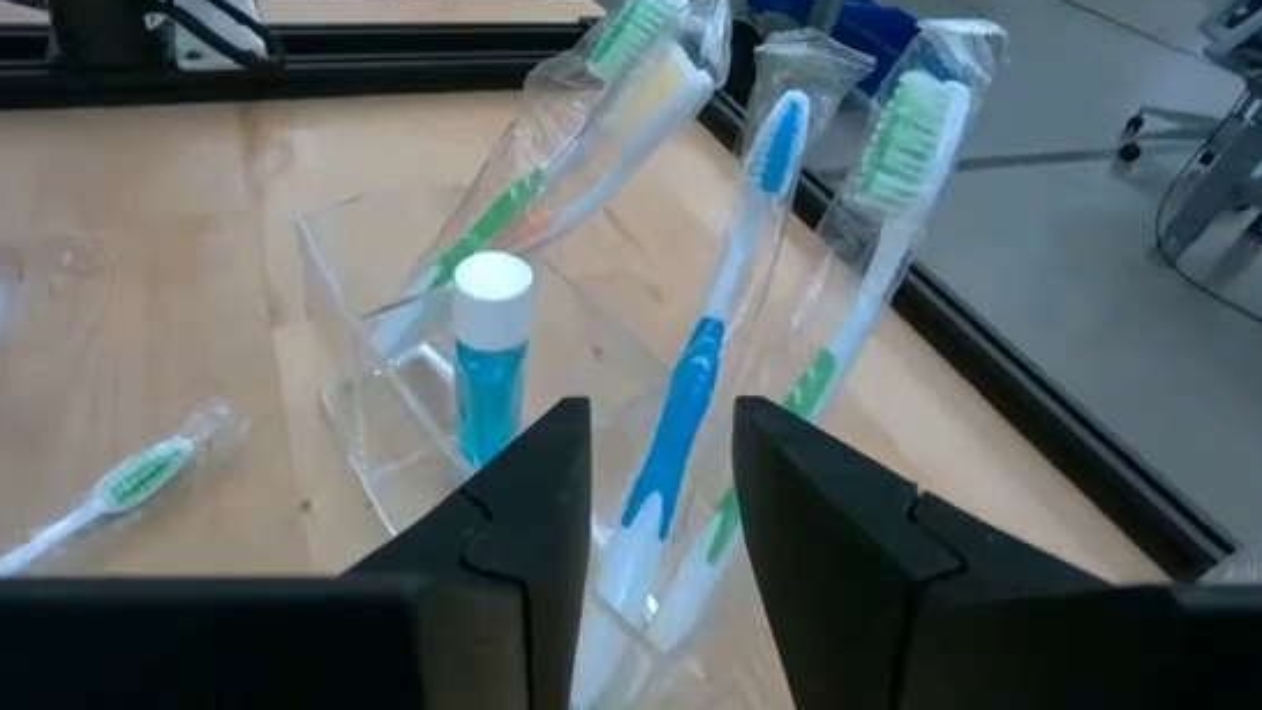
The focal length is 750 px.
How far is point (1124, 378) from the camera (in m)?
1.802
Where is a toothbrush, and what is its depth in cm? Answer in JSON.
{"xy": [773, 158], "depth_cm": 19.5}
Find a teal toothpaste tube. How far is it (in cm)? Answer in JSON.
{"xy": [488, 297], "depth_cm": 20.2}
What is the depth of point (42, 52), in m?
0.427
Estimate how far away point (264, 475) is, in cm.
25.9
